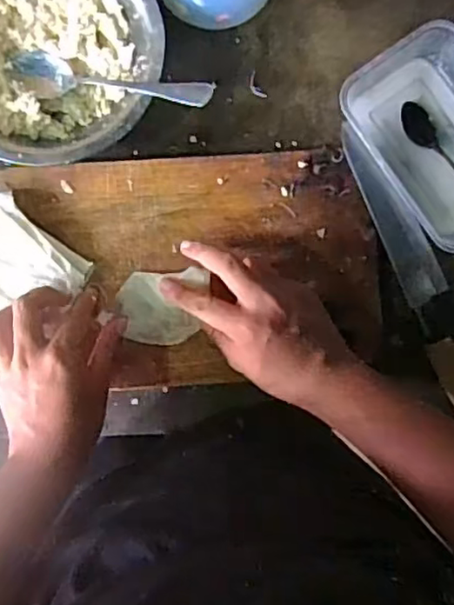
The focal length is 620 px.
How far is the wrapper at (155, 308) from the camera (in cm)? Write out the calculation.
Edge pixels: (118, 290), (208, 290)
Physical span across the line of sight ≈ 7.4 cm
Span in pixels = 208 − 118 = 90 px
Distance from the camera = focal length × physical span ÷ span in pixels = 620 × 7.4 ÷ 90 = 51.0 cm
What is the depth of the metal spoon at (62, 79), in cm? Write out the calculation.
Edge pixels: (7, 67), (205, 105)
Physical span across the line of sight ≈ 16.5 cm
Span in pixels = √((205 − 7)² + (105 − 67)²) = 202 px
Distance from the camera = focal length × physical span ÷ span in pixels = 620 × 16.5 ÷ 202 = 50.6 cm
